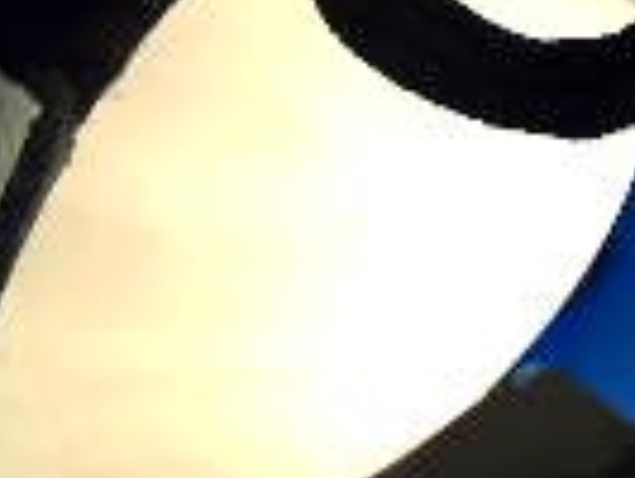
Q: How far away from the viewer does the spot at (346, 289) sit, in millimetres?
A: Around 176 millimetres.
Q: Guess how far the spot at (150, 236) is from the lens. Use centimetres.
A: About 14.7 centimetres from the camera.
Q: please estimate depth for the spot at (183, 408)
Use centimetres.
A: It's 16.8 centimetres away.
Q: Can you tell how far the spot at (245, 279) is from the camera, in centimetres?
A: The depth is 16.2 centimetres.
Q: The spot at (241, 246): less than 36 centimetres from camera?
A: Yep
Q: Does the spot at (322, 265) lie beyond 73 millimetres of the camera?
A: Yep
